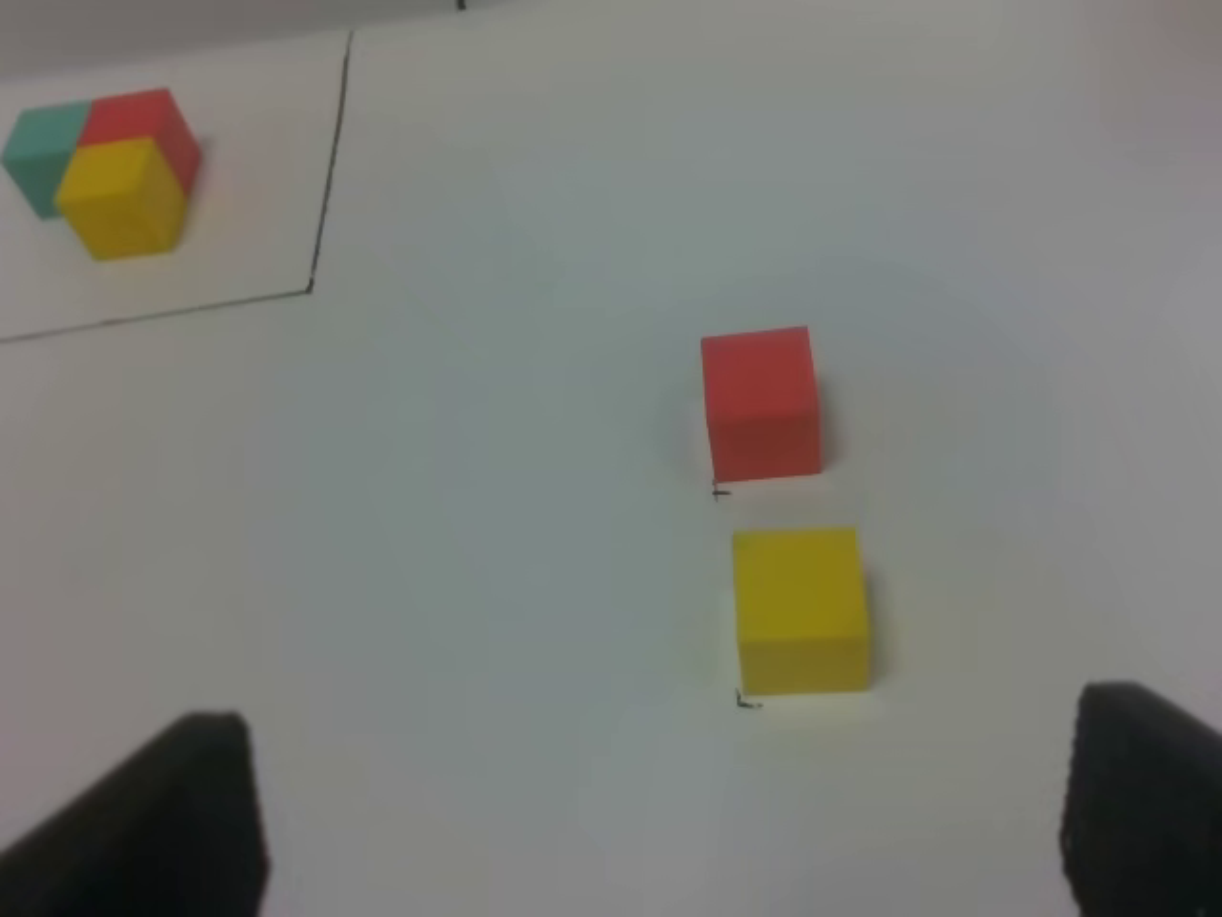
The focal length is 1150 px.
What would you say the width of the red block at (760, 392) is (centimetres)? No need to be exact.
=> The span of the red block at (760, 392) from edge to edge is 4 centimetres.
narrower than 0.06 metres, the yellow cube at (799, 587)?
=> Yes.
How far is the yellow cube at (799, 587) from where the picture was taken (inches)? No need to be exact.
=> Seen from the camera, the yellow cube at (799, 587) lies at a depth of 14 inches.
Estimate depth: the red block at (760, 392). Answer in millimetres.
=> The red block at (760, 392) lies at roughly 410 millimetres from the camera.
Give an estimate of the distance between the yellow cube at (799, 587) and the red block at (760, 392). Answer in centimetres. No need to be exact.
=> The vector from the yellow cube at (799, 587) to the red block at (760, 392) has a length of 8 centimetres.
